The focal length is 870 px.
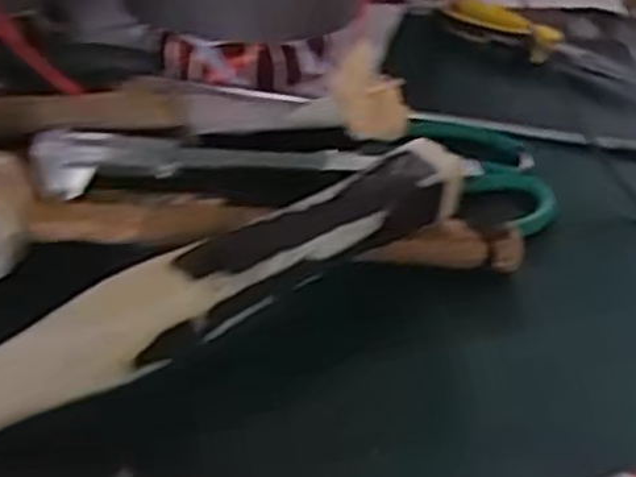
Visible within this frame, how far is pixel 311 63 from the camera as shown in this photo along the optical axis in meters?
0.552

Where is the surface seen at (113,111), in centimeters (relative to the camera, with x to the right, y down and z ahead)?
(-10.8, -6.7, 45.4)

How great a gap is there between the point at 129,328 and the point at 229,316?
0.041m

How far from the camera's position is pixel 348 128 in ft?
1.625

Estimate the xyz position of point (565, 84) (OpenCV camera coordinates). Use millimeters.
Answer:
(169, -105, 599)

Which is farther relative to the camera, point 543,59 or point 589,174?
point 543,59

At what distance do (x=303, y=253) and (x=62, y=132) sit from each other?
0.520 feet

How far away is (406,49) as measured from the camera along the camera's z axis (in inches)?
24.11

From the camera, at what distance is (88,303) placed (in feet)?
1.005

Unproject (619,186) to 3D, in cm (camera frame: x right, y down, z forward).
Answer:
(16.8, -2.9, 48.9)

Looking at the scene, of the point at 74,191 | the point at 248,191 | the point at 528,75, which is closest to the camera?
the point at 74,191

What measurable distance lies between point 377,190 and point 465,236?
57mm

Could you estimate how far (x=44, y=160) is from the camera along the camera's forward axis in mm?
403

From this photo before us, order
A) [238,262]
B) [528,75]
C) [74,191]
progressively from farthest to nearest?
[528,75]
[74,191]
[238,262]

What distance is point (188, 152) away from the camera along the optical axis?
43.0 centimetres

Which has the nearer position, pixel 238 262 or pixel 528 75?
pixel 238 262

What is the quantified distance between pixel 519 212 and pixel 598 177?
0.073m

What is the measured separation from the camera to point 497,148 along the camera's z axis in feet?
1.660

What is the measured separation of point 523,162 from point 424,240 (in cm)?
12.7

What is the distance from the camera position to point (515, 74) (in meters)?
0.610

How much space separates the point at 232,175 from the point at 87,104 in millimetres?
91

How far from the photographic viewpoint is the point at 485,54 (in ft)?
2.035

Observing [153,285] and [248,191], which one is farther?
[248,191]
